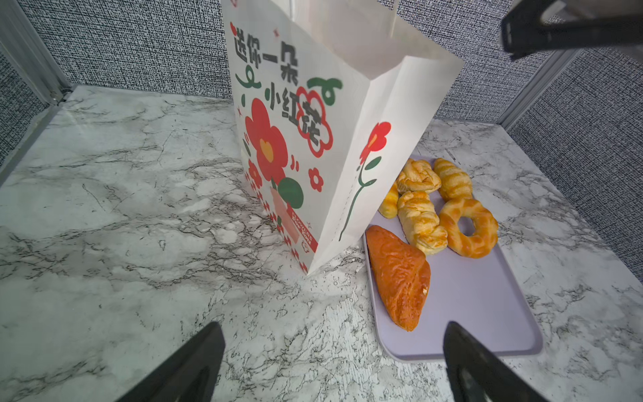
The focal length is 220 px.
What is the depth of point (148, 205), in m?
0.335
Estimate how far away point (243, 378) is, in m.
0.250
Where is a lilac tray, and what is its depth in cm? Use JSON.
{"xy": [474, 296], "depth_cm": 36.5}
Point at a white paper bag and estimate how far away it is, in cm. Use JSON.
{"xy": [342, 81], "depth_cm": 13.7}
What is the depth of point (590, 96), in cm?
58.6
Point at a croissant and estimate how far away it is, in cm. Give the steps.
Position in the image: (425, 235)
Edge pixels: (403, 231), (436, 215)
Size in the image = sqrt((436 - 403)^2 + (231 - 215)^2) = 37 px
Physical size: about 6.0 cm
Distance from the camera = focal length * physical size / size in the image = 220 * 6.0 / 37 = 35.7 cm
